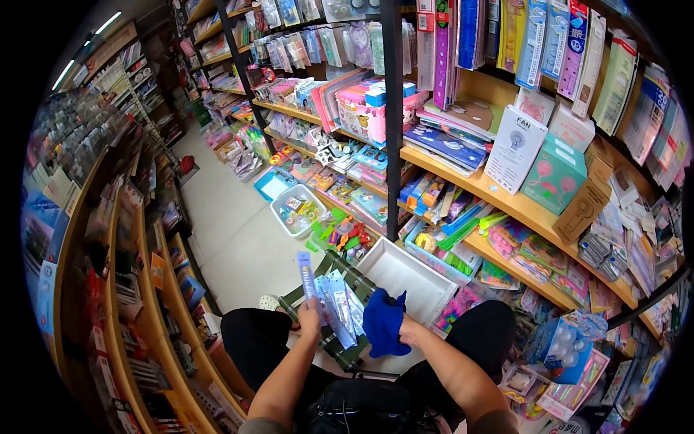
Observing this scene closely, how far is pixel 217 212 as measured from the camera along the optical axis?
1.312 m

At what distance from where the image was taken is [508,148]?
1.250 feet

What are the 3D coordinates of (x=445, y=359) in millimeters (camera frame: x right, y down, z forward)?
(166, 276, 345)

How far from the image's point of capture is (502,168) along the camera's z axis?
0.425 metres

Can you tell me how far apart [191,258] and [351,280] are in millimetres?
1115

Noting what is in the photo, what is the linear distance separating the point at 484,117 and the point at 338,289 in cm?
62.8

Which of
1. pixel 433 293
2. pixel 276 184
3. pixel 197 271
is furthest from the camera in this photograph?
pixel 276 184

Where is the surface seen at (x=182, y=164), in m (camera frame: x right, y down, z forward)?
(-1.854, -0.551, 1.723)

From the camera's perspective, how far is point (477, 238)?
0.610 metres

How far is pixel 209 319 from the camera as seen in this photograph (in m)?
0.752

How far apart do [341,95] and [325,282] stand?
54.7 centimetres

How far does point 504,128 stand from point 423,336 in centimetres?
46.2

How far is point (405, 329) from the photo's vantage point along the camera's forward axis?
1.356 feet

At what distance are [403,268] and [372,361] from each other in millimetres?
435

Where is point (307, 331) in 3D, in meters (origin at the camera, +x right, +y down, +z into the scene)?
(-0.118, 0.254, 0.441)

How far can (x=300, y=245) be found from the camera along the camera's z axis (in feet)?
3.615

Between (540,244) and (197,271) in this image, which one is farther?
(197,271)

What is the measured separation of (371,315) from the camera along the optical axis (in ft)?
1.492

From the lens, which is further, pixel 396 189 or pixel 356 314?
pixel 396 189

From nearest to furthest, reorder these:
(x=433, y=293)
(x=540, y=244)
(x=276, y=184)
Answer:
(x=540, y=244) → (x=433, y=293) → (x=276, y=184)

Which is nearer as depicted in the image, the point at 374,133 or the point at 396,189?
the point at 374,133

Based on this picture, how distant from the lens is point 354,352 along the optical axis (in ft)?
1.740

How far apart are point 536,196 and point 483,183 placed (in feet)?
0.492
